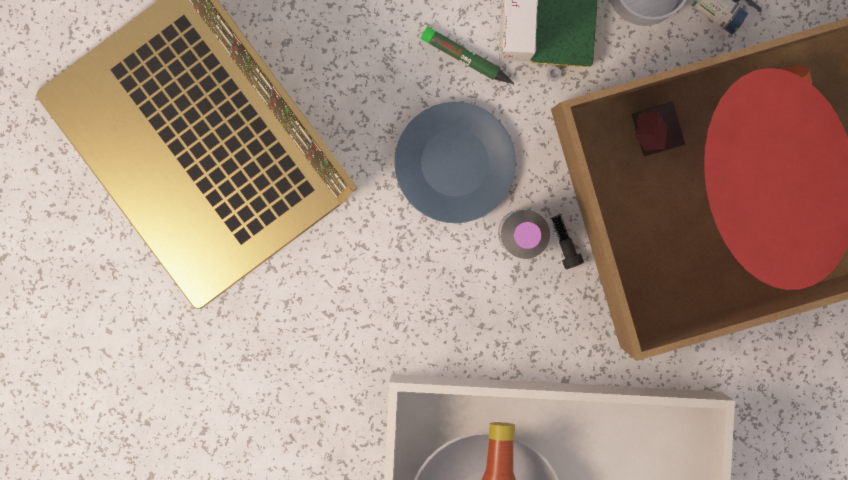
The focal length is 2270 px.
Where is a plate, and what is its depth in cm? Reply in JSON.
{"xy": [779, 178], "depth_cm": 253.5}
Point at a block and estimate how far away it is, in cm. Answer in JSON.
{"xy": [651, 131], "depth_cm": 264.1}
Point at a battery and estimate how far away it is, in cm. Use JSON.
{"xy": [722, 13], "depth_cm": 270.1}
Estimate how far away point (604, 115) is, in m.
2.734
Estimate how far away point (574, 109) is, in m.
2.734
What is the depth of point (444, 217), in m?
2.724
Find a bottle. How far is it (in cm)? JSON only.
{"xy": [524, 233], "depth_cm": 255.9}
